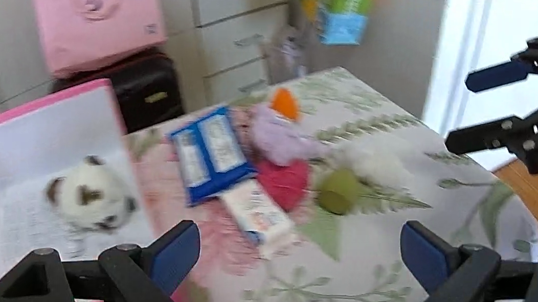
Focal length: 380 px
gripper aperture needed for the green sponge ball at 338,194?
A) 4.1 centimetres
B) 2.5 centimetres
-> A) 4.1 centimetres
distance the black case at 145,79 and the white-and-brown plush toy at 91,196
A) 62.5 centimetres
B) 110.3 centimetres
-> A) 62.5 centimetres
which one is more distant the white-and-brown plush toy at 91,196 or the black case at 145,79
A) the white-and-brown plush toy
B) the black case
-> B) the black case
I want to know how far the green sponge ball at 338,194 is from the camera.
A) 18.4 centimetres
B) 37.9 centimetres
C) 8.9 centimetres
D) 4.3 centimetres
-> B) 37.9 centimetres
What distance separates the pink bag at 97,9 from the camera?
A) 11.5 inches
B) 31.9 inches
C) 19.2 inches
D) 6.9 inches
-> B) 31.9 inches
